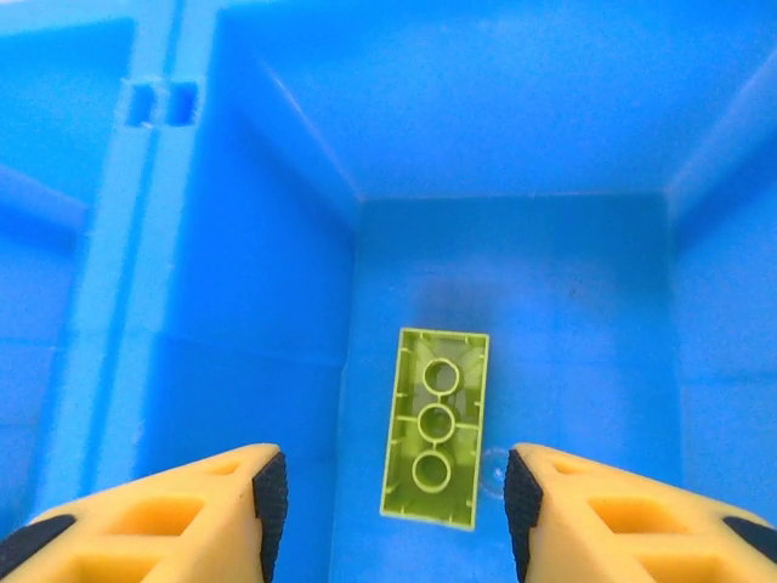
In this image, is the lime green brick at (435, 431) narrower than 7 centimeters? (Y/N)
Y
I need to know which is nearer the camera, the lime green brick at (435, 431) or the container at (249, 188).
Of the lime green brick at (435, 431) and the container at (249, 188), the camera is closer to the container.
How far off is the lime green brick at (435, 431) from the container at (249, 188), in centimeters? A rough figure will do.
The actual distance between the container at (249, 188) and the lime green brick at (435, 431) is close to 10 centimeters.
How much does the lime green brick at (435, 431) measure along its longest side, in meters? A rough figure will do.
Measured along its longest side, the lime green brick at (435, 431) is about 0.06 meters.
